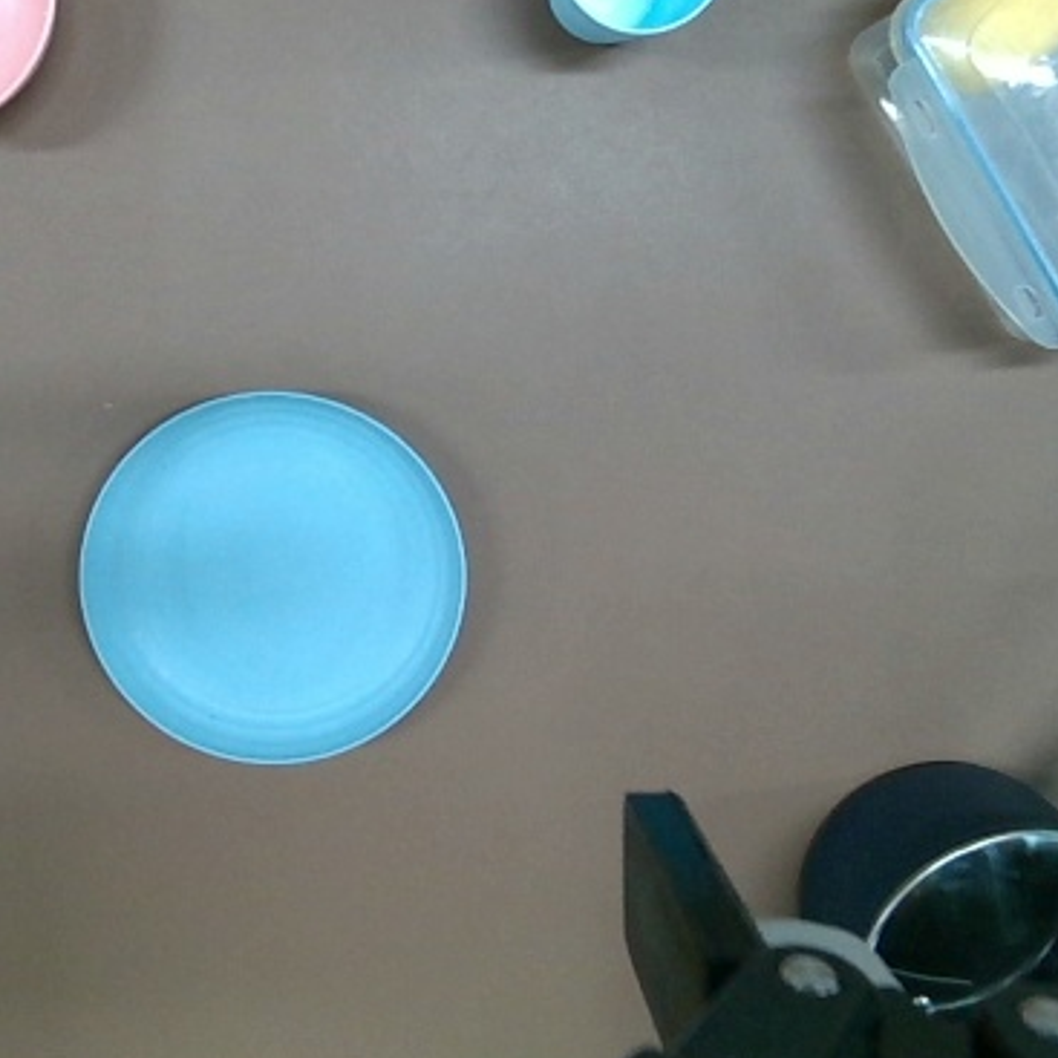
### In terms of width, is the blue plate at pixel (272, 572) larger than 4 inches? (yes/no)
Yes

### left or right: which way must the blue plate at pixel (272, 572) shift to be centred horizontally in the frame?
Right

